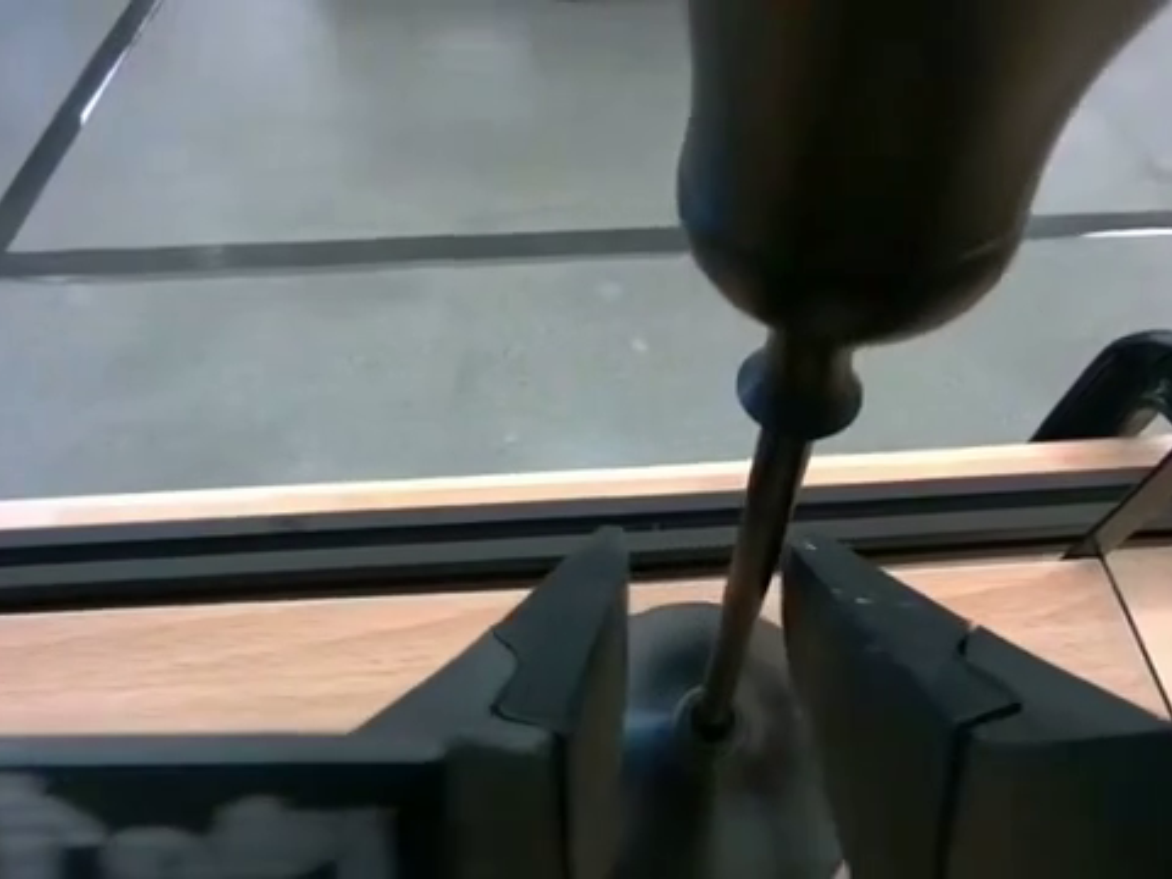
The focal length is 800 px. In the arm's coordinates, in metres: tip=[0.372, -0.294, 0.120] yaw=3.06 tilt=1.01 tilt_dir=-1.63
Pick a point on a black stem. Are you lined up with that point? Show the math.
Black stem: pixel (750, 550)
Where the gripper would land, going straight down: (719, 574)
Gap right in the image: about 0.004 m
Gap up in the image: about -0.003 m
Image right, in the arm's axes = (cos(yaw), sin(yaw)) = (cos(3.06), sin(3.06)) = (-0.997, 0.082)
Image up, in the arm's axes = (-sin(yaw), cos(yaw)) = (-0.082, -0.997)
Move = gap right * image right + gap up * image up = 0.004 * (-0.997, 0.082) + (-0.003) * (-0.082, -0.997) = (-0.004, 0.003) m
Target = tip + move = (0.372, -0.294) + (-0.004, 0.003) = (0.368, -0.291) m
Length of the move = sqrt((-0.004)^2 + 0.003^2) = 0.005 m
Lined up (within 0.02 m)? 0.005 < 0.02, so yes
